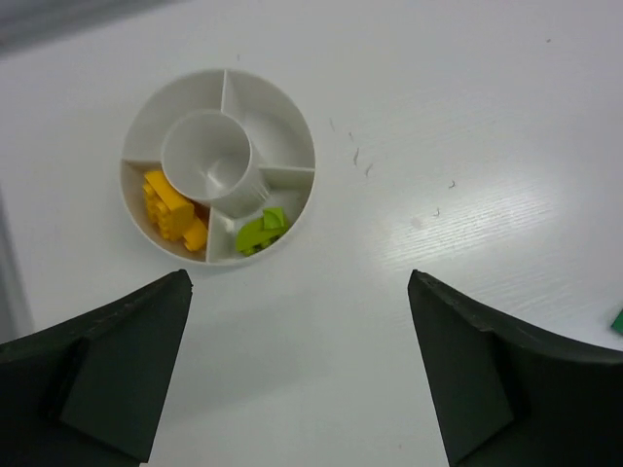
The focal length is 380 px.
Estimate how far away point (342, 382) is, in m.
0.354
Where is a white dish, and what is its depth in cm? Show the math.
Position in the image: (238, 97)
Endpoints: (121, 167), (314, 167)
Size in the image = 314 − 121 = 193 px
True size ≈ 14.6 cm
Depth = focal length × true size ÷ size in the image = 380 × 14.6 ÷ 193 = 28.7 cm
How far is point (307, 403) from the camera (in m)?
0.353
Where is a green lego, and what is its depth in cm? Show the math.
Position in the image: (267, 229)
Endpoints: (238, 250), (284, 213)
Size in the image = √((284 − 238)² + (250 − 213)²) = 59 px
True size ≈ 4.9 cm
Depth = focal length × true size ÷ size in the image = 380 × 4.9 ÷ 59 = 31.6 cm
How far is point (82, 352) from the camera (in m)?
0.081
